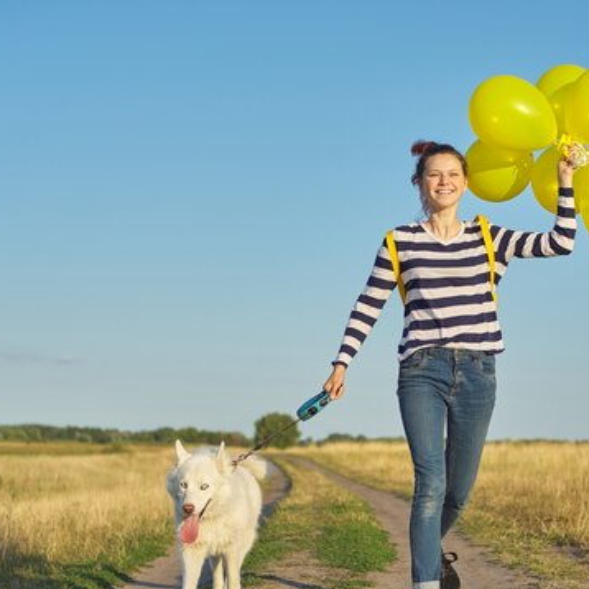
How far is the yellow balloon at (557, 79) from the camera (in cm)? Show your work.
Edge pixels: (539, 90), (578, 65)
True size: about 36.9 cm
Size in the image = sqrt((578 - 539)^2 + (90 - 65)^2) = 46 px
Focal length: about 860 px
Distance = focal length * true size / size in the image = 860 * 36.9 / 46 = 689.9 cm
